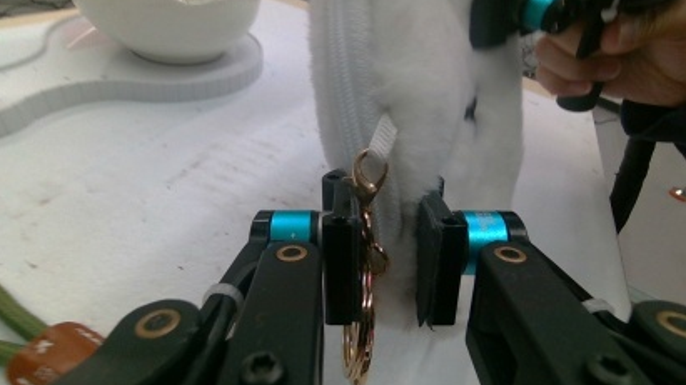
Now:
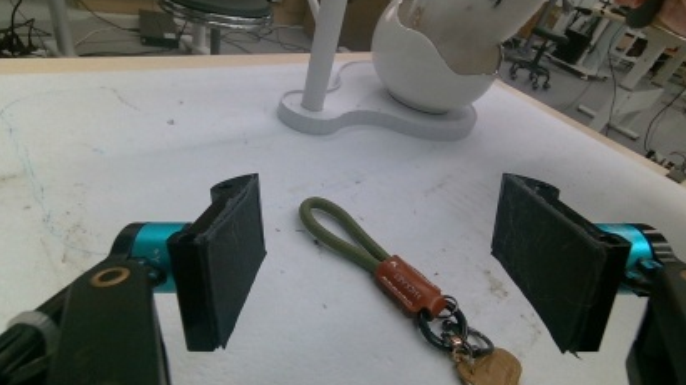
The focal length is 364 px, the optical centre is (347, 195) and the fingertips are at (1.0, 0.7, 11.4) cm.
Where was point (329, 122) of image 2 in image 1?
out of view
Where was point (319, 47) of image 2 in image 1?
out of view
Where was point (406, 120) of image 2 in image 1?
[148, 83]
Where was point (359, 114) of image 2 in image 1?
[66, 90]
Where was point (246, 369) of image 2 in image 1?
out of view
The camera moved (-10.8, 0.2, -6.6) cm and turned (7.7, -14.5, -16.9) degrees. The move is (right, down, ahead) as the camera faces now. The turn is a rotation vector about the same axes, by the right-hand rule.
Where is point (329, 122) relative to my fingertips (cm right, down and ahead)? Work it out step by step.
In image 1: out of view, so can't triangulate
Depth by eye: about 32.0 cm
Right of the camera = (x - centre x) * depth / focal length = (329 - 347) * 32.0 / 364 = -1.6 cm
Down from the camera = (y - centre y) * depth / focal length = (122 - 195) * 32.0 / 364 = -6.4 cm
From the fingertips = (right, down, depth) - fingertips = (-1.6, -6.4, 32.0) - (1.0, 0.7, 11.4) = (-2.6, -7.1, 20.6) cm
Between the fingers? no
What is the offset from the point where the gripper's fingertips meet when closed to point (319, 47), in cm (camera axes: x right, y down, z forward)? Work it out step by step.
In image 1: out of view, so can't triangulate
Depth by eye: about 29.4 cm
Right of the camera = (x - centre x) * depth / focal length = (319 - 347) * 29.4 / 364 = -2.3 cm
Down from the camera = (y - centre y) * depth / focal length = (47 - 195) * 29.4 / 364 = -12.0 cm
From the fingertips = (right, down, depth) - fingertips = (-2.3, -12.0, 29.4) - (1.0, 0.7, 11.4) = (-3.3, -12.7, 18.0) cm
Between the fingers? no
